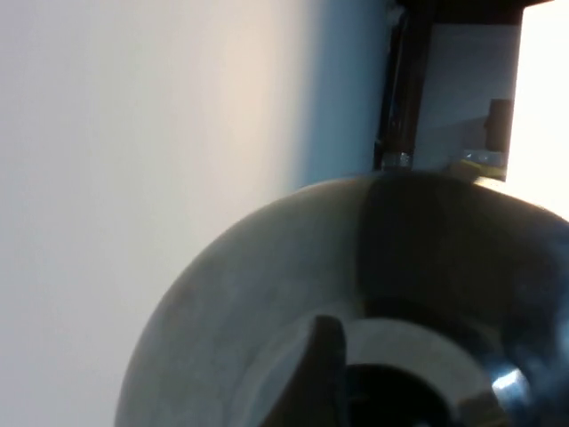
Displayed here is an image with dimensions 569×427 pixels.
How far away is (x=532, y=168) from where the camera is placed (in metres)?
1.02

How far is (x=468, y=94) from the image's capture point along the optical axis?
204.3cm

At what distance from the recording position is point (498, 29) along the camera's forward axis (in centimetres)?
210.0

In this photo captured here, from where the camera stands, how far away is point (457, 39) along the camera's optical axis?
82.17 inches

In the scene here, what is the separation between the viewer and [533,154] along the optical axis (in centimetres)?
102.6

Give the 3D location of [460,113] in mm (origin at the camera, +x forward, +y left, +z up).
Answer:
(2029, -672, 403)

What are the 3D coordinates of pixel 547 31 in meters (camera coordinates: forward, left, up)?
(1.038, -0.511, 0.364)

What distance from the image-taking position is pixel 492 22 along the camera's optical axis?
209.2cm

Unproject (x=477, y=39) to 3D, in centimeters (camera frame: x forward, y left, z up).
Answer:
(209.1, -75.9, 70.0)

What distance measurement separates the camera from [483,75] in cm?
206.0

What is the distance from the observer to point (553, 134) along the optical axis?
1.00 m

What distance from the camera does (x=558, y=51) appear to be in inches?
39.85
